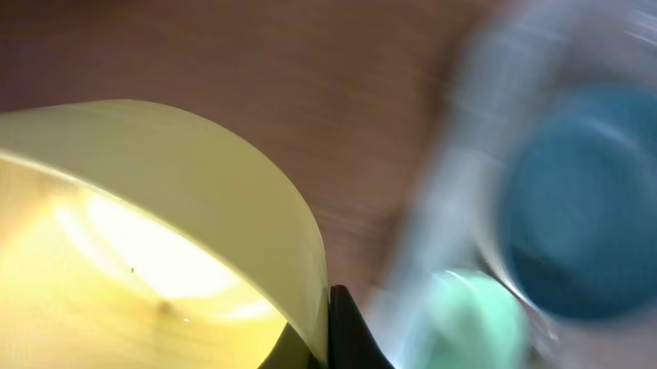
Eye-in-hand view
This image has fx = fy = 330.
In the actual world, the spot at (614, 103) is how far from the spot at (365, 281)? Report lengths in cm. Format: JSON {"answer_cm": 29.5}
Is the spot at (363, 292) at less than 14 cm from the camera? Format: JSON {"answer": false}
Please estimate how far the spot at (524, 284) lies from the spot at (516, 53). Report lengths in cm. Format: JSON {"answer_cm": 22.7}
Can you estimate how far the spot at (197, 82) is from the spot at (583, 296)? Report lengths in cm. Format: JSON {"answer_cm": 41.3}
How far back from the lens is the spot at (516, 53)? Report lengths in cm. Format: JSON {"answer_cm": 32.8}
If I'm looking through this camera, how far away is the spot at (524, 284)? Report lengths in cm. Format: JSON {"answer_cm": 31.8}
